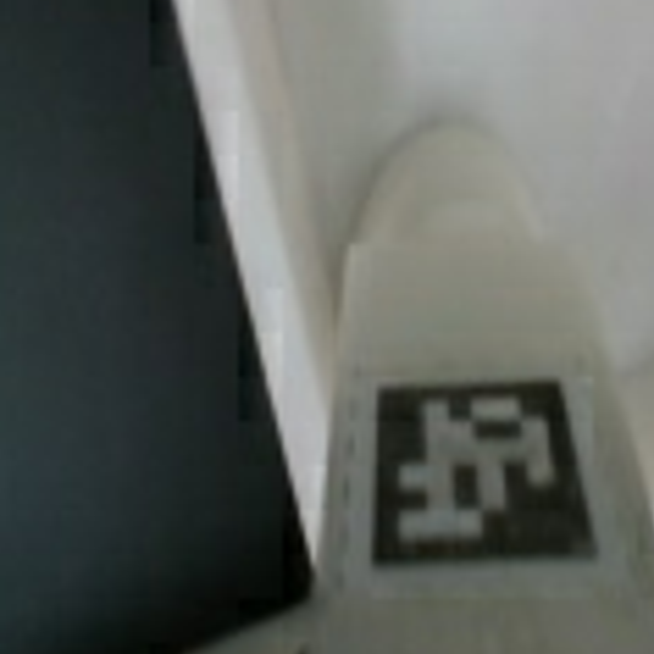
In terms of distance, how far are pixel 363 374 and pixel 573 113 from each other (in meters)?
0.070

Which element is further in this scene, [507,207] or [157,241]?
[157,241]

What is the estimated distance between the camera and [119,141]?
149 millimetres

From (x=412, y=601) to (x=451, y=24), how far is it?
0.083 metres

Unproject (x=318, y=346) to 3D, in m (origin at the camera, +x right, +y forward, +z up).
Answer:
(-0.001, 0.130, -0.002)

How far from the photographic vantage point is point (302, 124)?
0.144 m

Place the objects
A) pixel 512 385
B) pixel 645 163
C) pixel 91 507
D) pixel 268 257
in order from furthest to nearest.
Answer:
1. pixel 91 507
2. pixel 645 163
3. pixel 268 257
4. pixel 512 385

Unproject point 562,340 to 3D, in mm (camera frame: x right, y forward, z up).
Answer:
(24, 87, -1)

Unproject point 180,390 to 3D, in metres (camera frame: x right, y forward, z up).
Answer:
(-0.026, 0.158, -0.006)

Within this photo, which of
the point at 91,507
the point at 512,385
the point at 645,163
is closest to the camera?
the point at 512,385

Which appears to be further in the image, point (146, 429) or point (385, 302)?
point (146, 429)

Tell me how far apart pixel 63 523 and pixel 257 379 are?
0.039 m

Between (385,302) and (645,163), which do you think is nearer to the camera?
(385,302)

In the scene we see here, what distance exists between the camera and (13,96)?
0.486 ft

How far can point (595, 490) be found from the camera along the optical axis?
7.3 centimetres

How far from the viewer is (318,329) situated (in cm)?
13.3

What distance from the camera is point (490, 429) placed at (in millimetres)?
79

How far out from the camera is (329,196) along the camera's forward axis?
146 millimetres

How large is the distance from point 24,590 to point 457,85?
0.094 meters

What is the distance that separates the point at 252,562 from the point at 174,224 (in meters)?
0.039

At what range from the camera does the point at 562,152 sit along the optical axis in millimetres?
142

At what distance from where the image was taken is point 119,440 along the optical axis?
0.527ft
